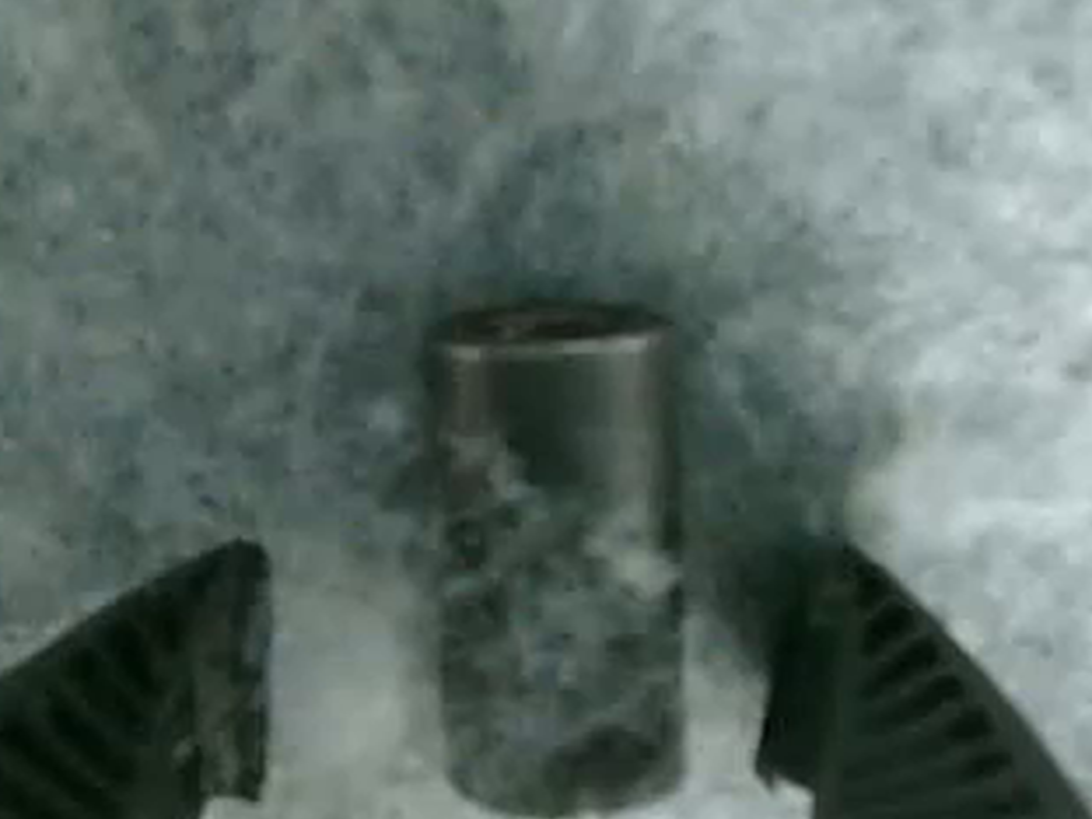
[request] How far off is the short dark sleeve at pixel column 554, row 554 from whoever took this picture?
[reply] 110 mm.
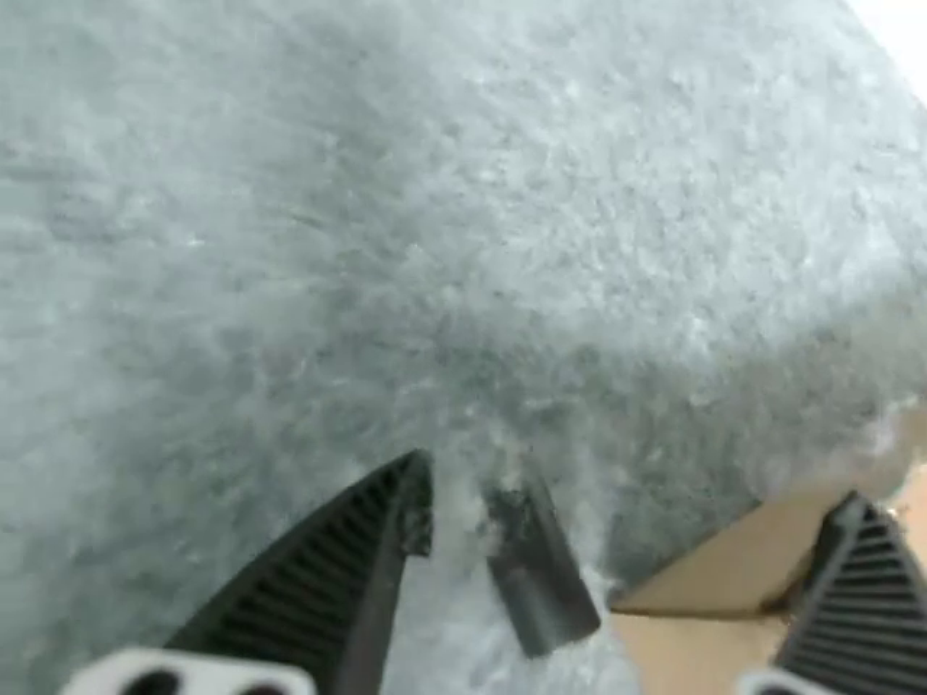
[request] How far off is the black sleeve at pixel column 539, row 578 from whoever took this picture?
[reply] 135 mm.
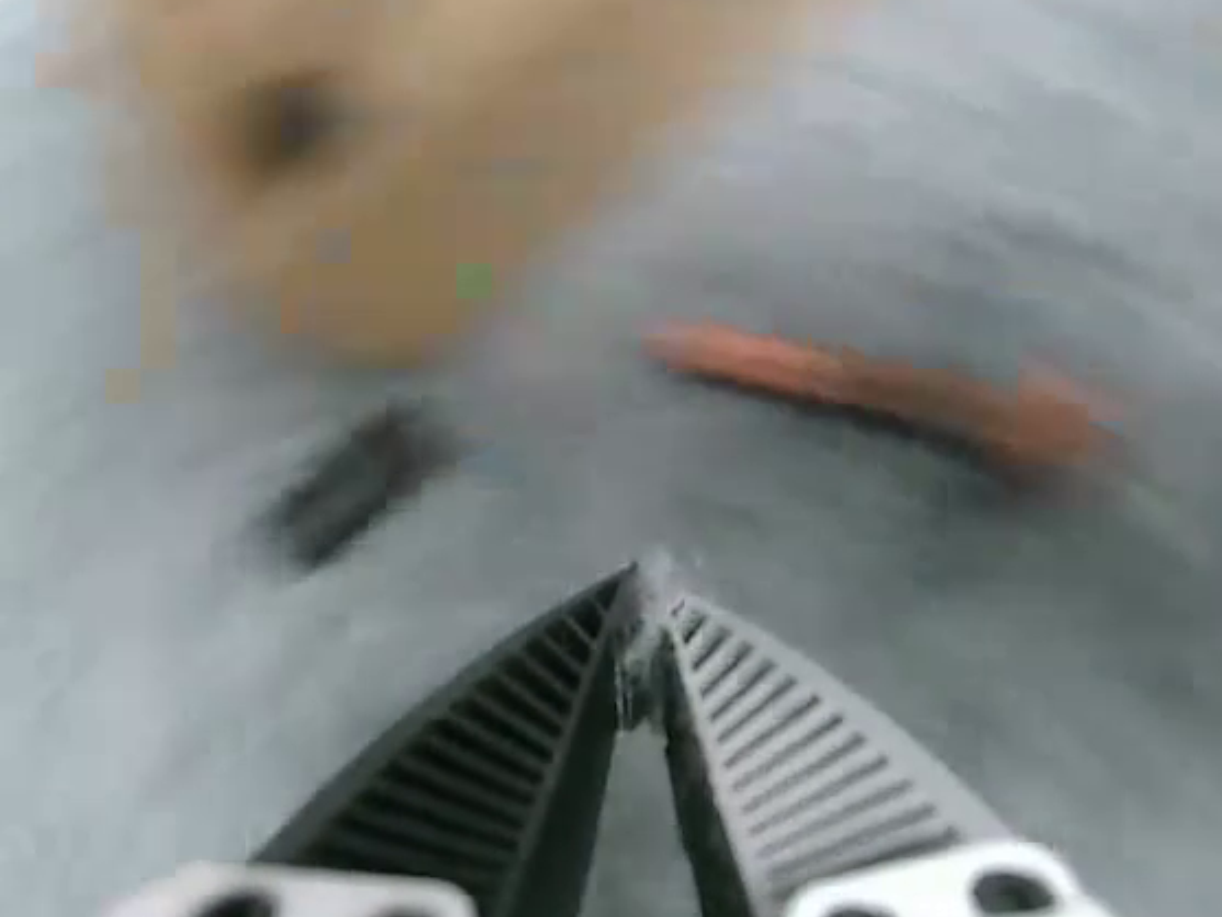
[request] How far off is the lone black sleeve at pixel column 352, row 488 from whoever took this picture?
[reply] 208 mm.
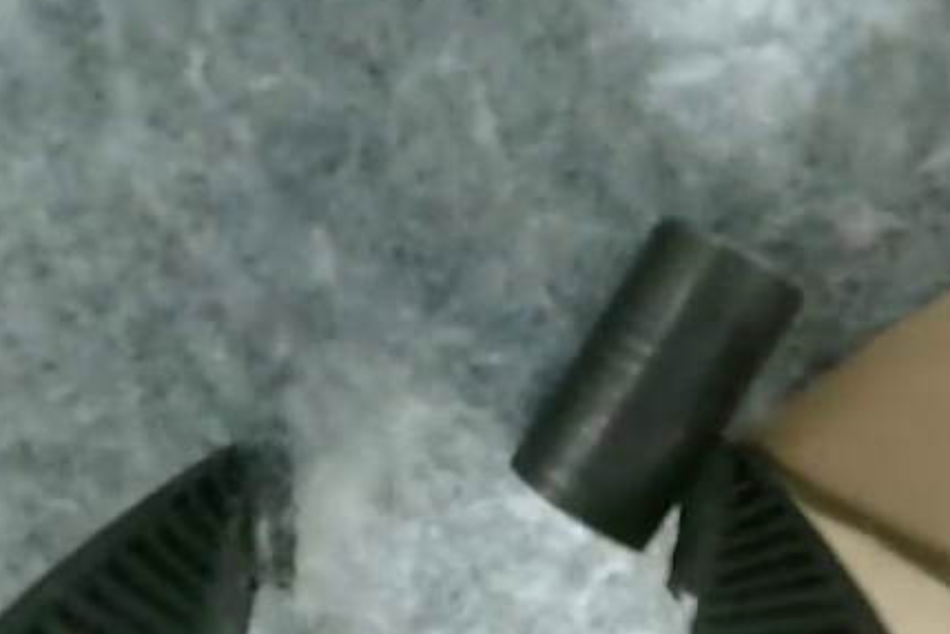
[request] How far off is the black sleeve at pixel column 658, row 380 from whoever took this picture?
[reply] 108 mm.
